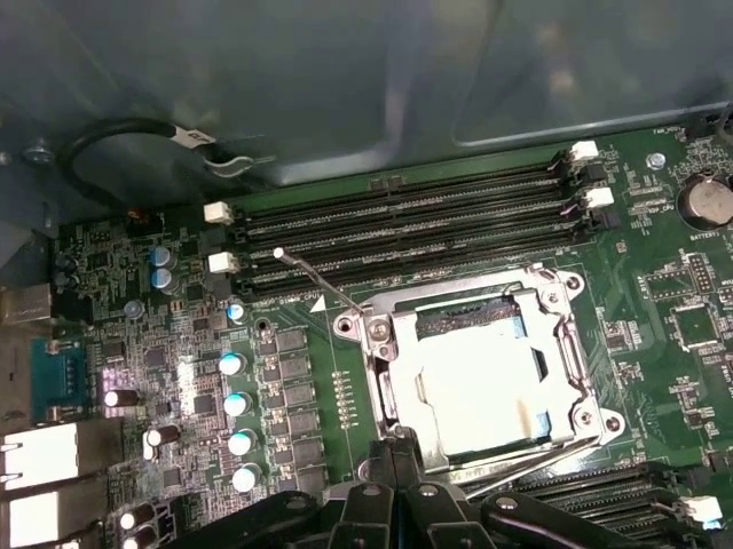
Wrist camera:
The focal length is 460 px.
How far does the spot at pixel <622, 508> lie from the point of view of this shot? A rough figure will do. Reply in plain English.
The estimated depth of the spot at pixel <622, 508> from the camera is 0.16m.

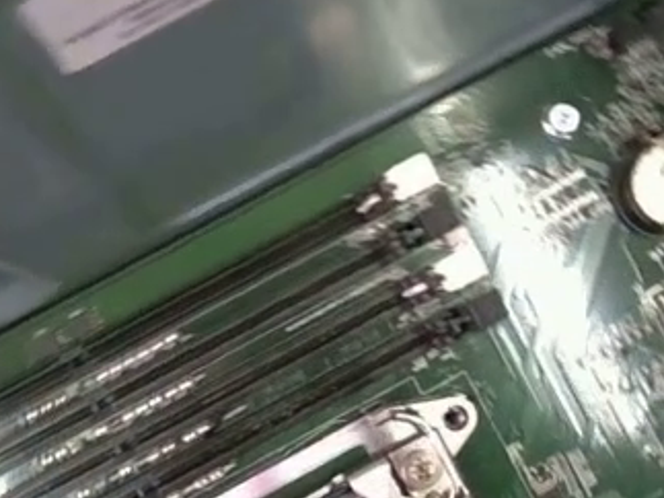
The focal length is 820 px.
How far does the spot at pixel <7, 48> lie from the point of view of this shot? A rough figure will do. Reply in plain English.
The estimated depth of the spot at pixel <7, 48> from the camera is 0.07m.

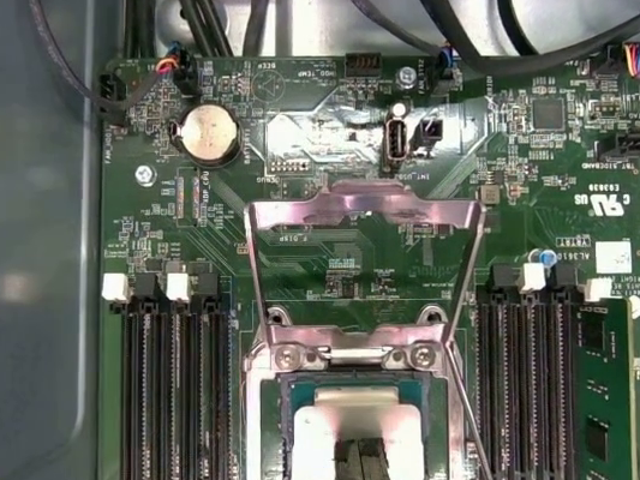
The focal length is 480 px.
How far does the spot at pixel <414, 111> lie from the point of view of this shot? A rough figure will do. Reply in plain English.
The estimated depth of the spot at pixel <414, 111> from the camera is 0.18m.

